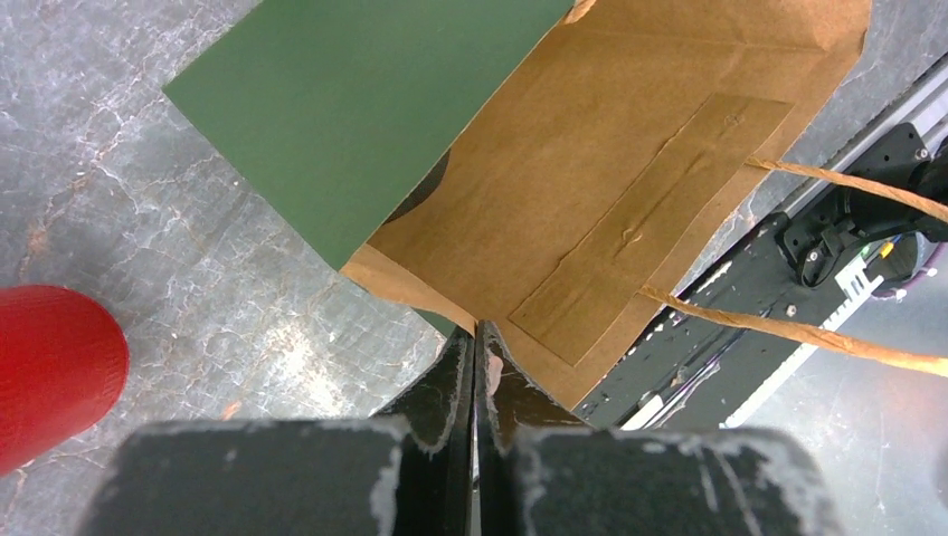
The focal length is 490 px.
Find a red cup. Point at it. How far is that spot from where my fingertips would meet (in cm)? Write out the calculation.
Where the fingertips would meet: pixel (475, 330), depth ≈ 14.9 cm
Red cup: pixel (64, 348), depth ≈ 26.8 cm
Forward = object depth - fingertip depth = 26.8 - 14.9 = 11.9 cm
Right of the fingertips ≈ -23.2 cm
Down from the fingertips ≈ 2.6 cm
Distance = √(forward² + right² + down²) = √(11.9² + (-23.2)² + 2.6²) = 26.2 cm
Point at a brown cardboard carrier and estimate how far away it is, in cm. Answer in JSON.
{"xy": [597, 181], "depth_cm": 23.1}
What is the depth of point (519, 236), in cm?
23.5
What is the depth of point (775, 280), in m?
0.455
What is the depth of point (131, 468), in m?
0.032
